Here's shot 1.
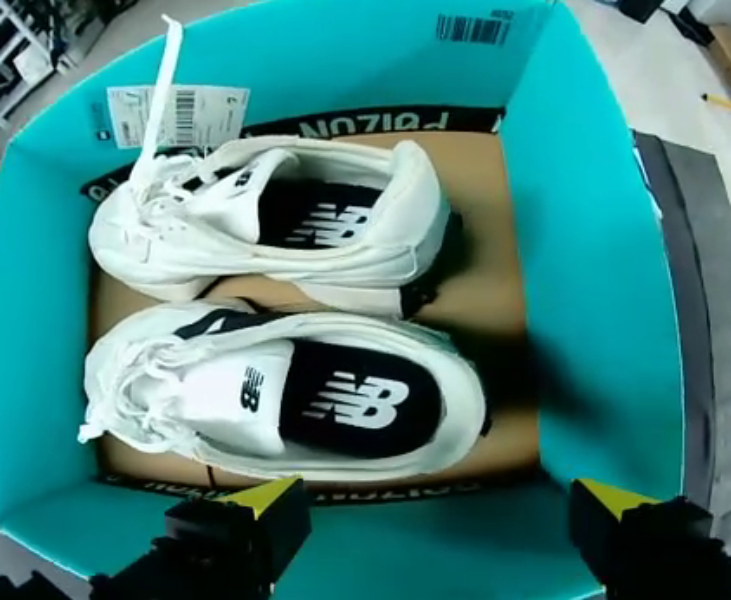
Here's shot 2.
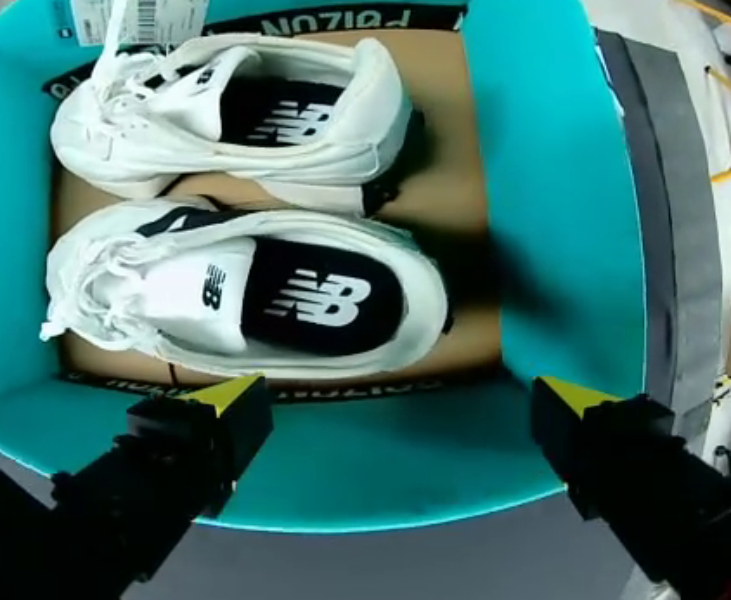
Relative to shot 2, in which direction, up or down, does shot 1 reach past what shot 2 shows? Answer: Up
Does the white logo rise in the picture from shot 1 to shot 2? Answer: Yes
